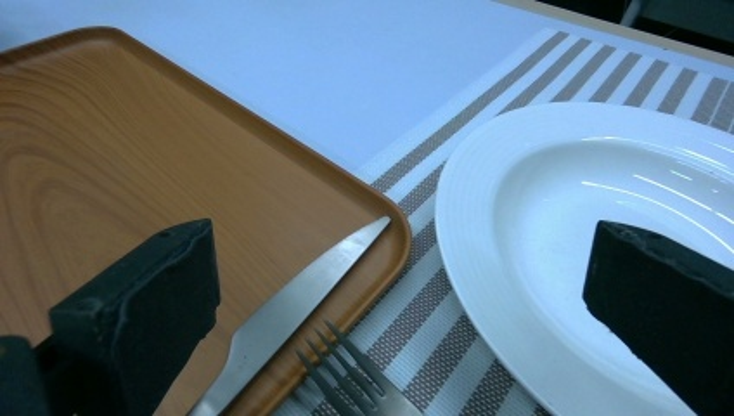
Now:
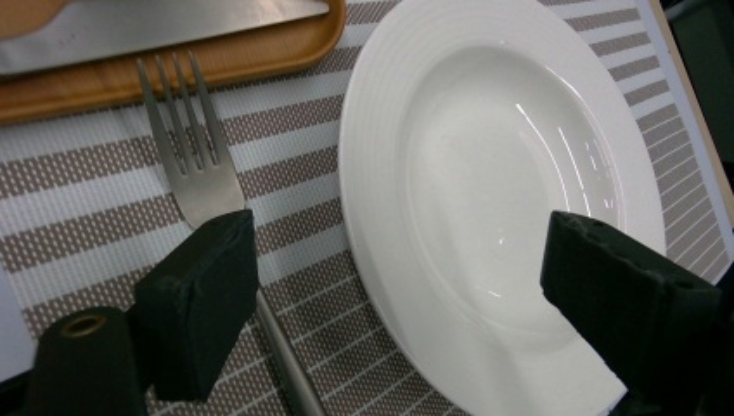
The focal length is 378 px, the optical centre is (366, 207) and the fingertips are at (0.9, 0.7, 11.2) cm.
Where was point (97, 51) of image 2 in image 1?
[263, 358]
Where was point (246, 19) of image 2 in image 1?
[342, 266]
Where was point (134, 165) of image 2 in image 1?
out of view
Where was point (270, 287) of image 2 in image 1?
out of view
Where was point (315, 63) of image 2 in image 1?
[407, 262]
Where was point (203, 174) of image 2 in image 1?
[378, 410]
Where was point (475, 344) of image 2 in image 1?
out of view
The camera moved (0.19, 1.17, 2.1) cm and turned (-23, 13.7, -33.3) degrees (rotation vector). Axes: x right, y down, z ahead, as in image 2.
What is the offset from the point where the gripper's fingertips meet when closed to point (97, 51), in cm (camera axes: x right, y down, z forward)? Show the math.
In image 1: (263, 358)
Lens distortion: small
Without the rotation = (263, 358) rotated by (23, -13.7, 33.3) degrees = (139, 101)
Shift in y = 101 - 51 = 50 px
Pixels from centre = 101 - 207 = -106 px
Depth = (focal length * move down - pixels from centre * move ahead) / shift = (378 * 1.17 - (-106) * 2.1) / 50 = (442.26 - (-222.6)) / 50 = 664.86 / 50 = 13.3 cm
Right of the camera: about -9.6 cm
Down from the camera: about -5.6 cm
From the fingertips = (right, down, depth) - fingertips = (-9.6, -5.6, 13.3) - (0.9, 0.7, 11.2) = (-10.5, -6.3, 2.1) cm
Between the fingers? no
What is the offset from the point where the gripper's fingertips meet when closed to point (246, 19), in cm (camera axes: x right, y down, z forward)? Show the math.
In image 1: (342, 266)
Lens distortion: small
Without the rotation = (342, 266) rotated by (23, -13.7, 33.3) degrees = (265, 66)
Shift in y = 66 - 19 = 47 px
Pixels from centre = 66 - 207 = -141 px
Depth = (focal length * move down - pixels from centre * move ahead) / shift = (378 * 1.17 - (-141) * 2.1) / 47 = (442.26 - (-296.1)) / 47 = 738.36 / 47 = 15.7 cm
Right of the camera = (x - centre x) * depth / focal length = (246 - 366) * 15.7 / 378 = -5.0 cm
Down from the camera = (y - centre y) * depth / focal length = (19 - 207) * 15.7 / 378 = -7.8 cm
From the fingertips = (right, down, depth) - fingertips = (-5.0, -7.8, 15.7) - (0.9, 0.7, 11.2) = (-5.9, -8.5, 4.5) cm
Between the fingers? no
